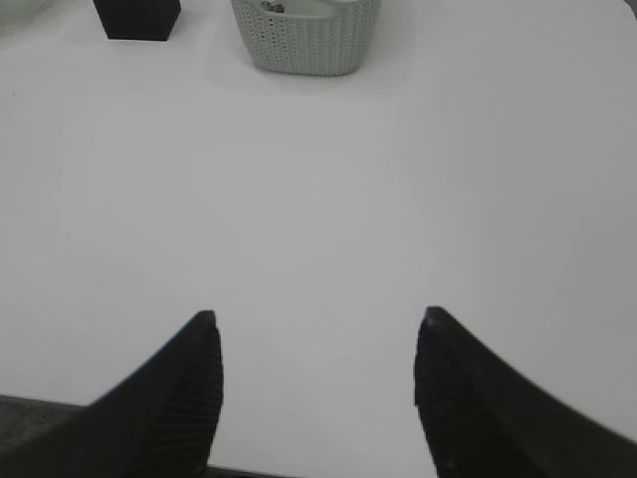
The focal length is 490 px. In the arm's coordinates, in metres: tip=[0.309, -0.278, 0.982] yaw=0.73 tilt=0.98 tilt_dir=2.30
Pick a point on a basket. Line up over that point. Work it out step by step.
Basket: at (319, 37)
Where the gripper would land: (310, 444)
Gap right in the image ≈ 0.013 m
Gap up in the image ≈ 0.364 m
Image right, in the arm's axes = (cos(yaw), sin(yaw)) = (cos(0.73), sin(0.73)) = (0.745, 0.667)
Image up, in the arm's axes = (-sin(yaw), cos(yaw)) = (-0.667, 0.745)
Move = gap right × image right + gap up × image up = 0.013 × (0.745, 0.667) + 0.364 × (-0.667, 0.745) = (-0.233, 0.280) m
Target = tip + move = (0.309, -0.278) + (-0.233, 0.280) = (0.076, 0.002) m
Length of the move = √((-0.233)² + 0.280²) = 0.364 m
Lined up to begin with (within 0.02 m)? 0.364 ≥ 0.02, so no
